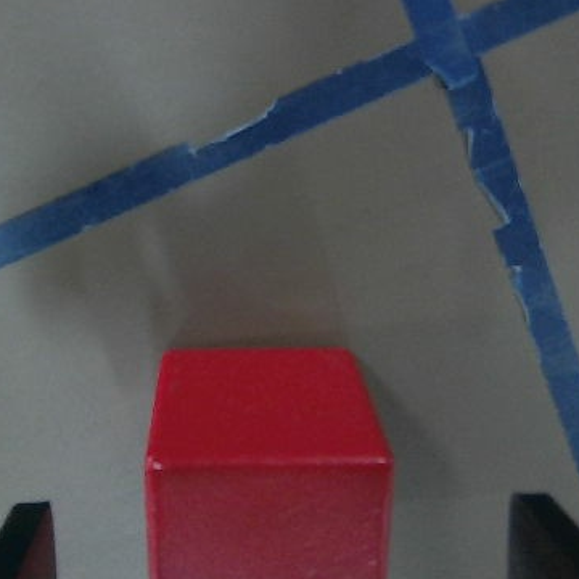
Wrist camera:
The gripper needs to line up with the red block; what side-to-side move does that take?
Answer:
Looks like 0.2 centimeters left.
